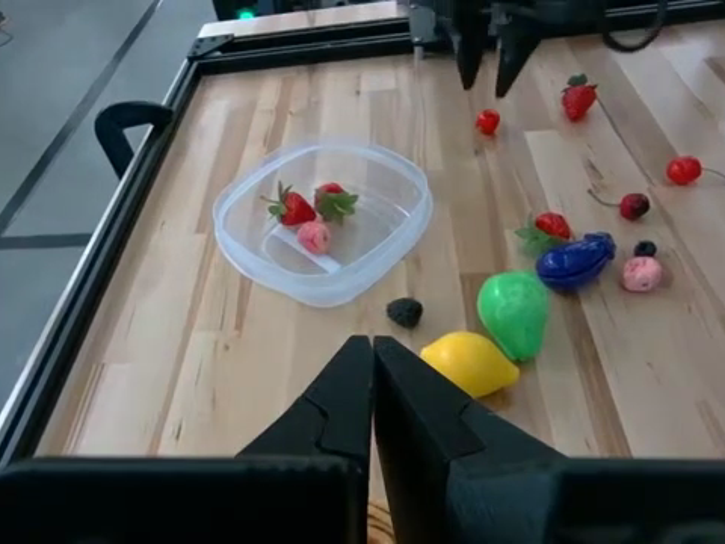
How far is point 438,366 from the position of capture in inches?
13.09

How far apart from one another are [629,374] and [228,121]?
52.9 centimetres

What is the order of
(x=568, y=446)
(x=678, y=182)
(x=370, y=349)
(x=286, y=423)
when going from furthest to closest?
(x=678, y=182)
(x=568, y=446)
(x=370, y=349)
(x=286, y=423)

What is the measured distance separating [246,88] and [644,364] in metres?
0.59

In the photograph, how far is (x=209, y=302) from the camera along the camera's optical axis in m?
0.43

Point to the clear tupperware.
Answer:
[234, 228]

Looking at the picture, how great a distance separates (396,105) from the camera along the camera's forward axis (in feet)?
2.01

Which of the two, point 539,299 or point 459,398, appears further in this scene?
point 539,299

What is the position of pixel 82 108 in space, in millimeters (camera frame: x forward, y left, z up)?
(2733, 1625, 950)

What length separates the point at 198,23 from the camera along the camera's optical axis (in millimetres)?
3356

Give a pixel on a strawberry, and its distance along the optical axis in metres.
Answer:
(579, 100), 0.537 metres

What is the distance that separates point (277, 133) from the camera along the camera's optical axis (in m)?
0.60

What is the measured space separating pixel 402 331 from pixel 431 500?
0.33 m

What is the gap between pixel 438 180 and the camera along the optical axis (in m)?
0.51

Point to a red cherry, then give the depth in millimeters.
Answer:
(487, 123), 540 millimeters

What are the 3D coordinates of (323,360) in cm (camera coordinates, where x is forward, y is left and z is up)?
(37.8, 3.0, -6.9)

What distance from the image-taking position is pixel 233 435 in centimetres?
34.3

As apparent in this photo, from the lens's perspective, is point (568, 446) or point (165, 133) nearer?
point (568, 446)

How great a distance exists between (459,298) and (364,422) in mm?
350

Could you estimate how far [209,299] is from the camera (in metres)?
0.43
